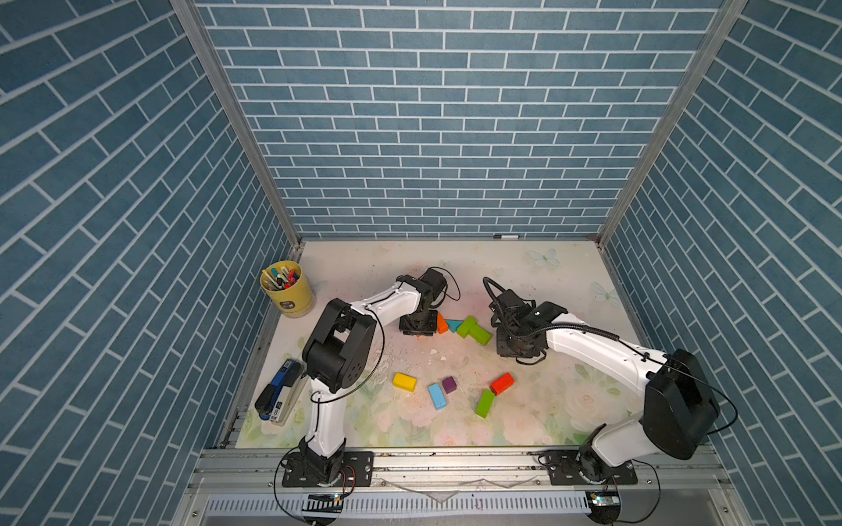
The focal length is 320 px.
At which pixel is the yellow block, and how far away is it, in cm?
(407, 383), 87.1 cm
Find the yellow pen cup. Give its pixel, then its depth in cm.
(284, 282), 98.2 cm
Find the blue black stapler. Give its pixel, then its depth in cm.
(275, 402), 81.3 cm
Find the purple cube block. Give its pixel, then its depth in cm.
(449, 385), 86.5 cm
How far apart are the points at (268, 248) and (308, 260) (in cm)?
14.1
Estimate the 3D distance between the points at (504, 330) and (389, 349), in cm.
35.7
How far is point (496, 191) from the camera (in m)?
1.11
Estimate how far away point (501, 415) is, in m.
0.84
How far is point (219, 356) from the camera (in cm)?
84.0
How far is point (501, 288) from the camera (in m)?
0.79
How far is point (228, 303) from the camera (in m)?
0.87
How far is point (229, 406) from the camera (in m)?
0.88
